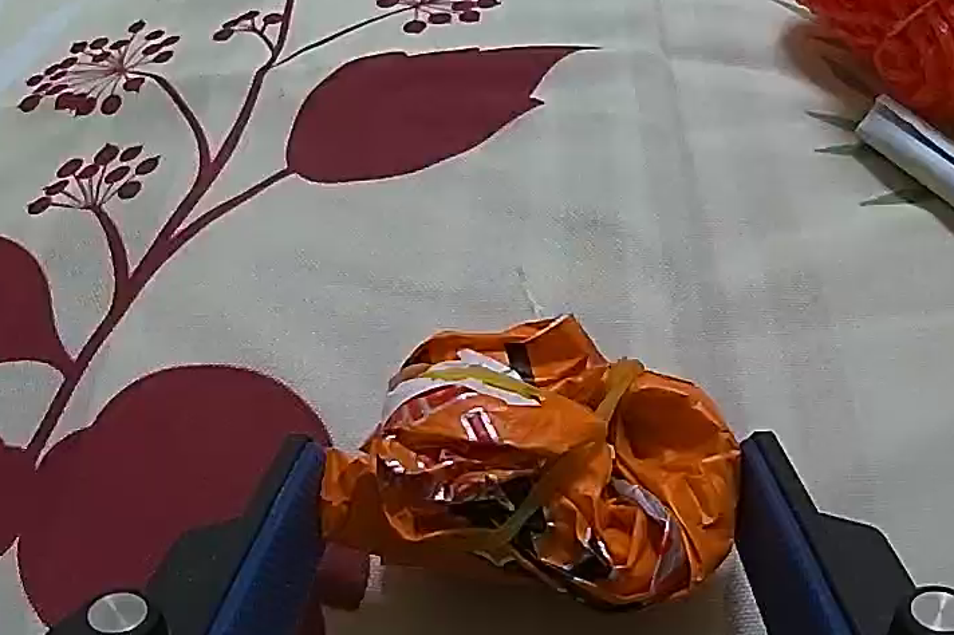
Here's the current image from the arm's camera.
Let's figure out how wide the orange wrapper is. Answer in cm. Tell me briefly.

To fit around the orange wrapper, the fingers should spread 4.8 centimeters.

